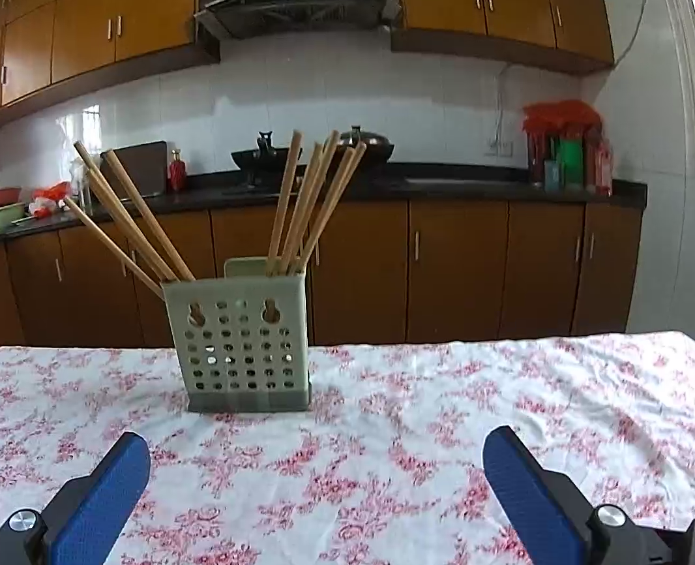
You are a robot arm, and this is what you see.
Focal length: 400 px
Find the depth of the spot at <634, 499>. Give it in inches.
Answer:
Approximately 8.8 in.
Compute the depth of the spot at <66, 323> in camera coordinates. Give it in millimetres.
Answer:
I'd say 1530 mm.
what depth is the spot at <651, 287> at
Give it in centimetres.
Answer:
Looks like 142.9 cm.
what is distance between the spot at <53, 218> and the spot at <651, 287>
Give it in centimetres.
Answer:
My estimate is 284.0 cm.
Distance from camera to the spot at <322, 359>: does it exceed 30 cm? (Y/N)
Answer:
Y.
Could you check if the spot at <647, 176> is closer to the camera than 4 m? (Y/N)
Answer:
Y.
